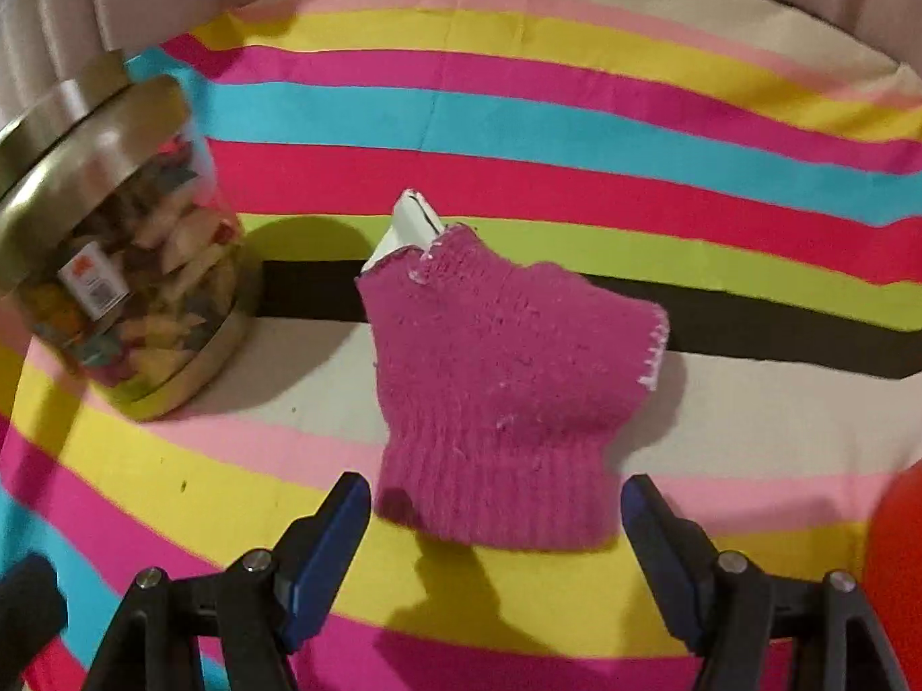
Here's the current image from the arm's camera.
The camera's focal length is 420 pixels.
Q: Range to the patterned cloth seen at (664, 134)? Reply in plain English.
A: I'd say 27.4 cm.
Q: Give me the width of the purple striped knitted sock seen at (511, 374), please. Reply in plain English.
A: It measures about 8.9 cm.
